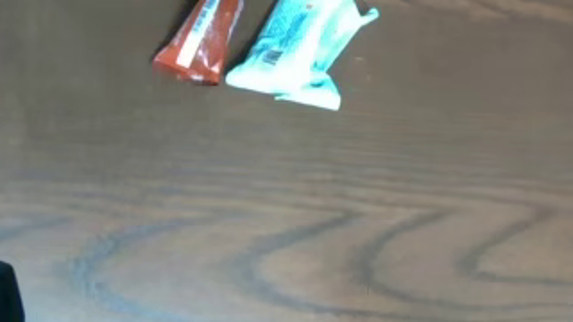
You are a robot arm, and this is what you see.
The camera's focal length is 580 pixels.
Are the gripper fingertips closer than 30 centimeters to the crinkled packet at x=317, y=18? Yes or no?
No.
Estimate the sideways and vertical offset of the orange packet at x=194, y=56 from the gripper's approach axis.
Move 8 centimeters to the left and 10 centimeters down.
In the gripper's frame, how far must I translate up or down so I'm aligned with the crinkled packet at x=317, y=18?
Move the gripper 8 centimeters down.
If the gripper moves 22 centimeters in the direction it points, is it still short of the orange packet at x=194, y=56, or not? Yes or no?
Yes.
